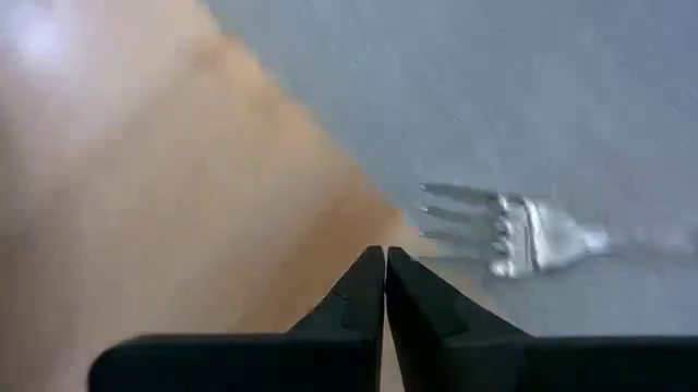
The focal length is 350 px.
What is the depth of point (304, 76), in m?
0.126
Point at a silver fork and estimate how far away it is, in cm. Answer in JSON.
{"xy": [519, 234], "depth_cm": 12.6}
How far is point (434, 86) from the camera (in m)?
0.131
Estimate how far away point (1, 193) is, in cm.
11.1
